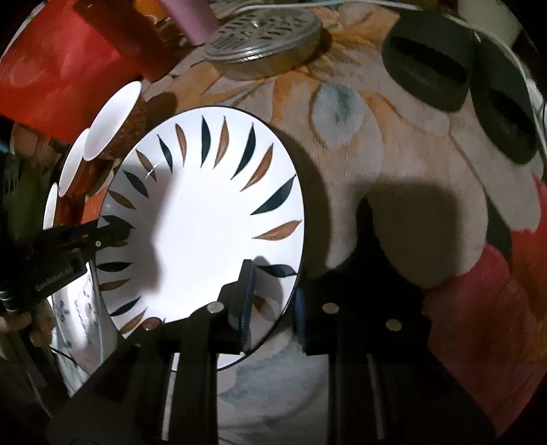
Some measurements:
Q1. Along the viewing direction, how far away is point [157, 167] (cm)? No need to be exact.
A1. 18 centimetres

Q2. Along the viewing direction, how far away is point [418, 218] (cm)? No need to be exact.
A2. 12 centimetres

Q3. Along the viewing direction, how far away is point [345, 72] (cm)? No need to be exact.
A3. 16 centimetres

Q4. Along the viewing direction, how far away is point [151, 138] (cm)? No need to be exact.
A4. 16 centimetres

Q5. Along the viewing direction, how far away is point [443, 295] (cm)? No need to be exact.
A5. 10 centimetres

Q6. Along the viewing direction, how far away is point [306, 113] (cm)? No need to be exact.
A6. 16 centimetres

